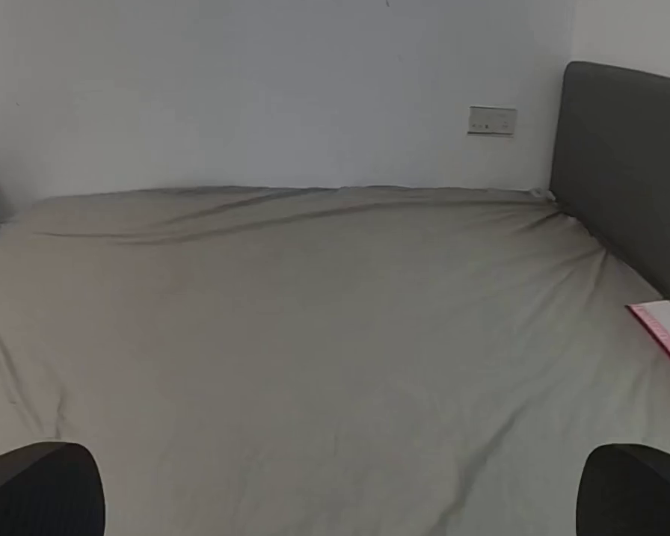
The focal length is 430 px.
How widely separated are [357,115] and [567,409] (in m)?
1.089

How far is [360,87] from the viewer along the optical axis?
1293mm

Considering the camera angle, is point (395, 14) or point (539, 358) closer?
point (539, 358)

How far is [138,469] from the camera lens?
0.509m

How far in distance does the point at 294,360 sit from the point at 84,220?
3.169ft

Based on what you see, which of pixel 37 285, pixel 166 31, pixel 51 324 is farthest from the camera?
pixel 166 31

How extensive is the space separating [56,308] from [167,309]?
0.916ft

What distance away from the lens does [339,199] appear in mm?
1358

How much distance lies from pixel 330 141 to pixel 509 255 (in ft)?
2.306

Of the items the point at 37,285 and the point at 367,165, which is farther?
the point at 367,165

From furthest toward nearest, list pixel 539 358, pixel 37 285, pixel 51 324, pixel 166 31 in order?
pixel 166 31
pixel 37 285
pixel 51 324
pixel 539 358

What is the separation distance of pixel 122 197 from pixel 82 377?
0.913 meters

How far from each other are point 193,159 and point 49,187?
0.643 meters

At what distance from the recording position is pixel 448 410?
613mm

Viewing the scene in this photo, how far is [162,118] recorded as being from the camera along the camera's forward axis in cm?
131.9

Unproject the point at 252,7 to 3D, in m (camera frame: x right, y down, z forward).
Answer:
(-0.264, -0.814, 1.152)

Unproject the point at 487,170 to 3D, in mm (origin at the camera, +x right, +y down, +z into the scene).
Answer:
(549, -350, 1436)

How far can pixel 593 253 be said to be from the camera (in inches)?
41.39

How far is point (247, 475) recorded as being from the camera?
0.516 m

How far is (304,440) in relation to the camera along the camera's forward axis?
1.872ft

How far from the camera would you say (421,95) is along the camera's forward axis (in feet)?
4.289

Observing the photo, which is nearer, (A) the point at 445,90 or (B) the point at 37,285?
(B) the point at 37,285

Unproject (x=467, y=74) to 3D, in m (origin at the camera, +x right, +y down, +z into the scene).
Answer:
(0.442, -0.642, 1.270)
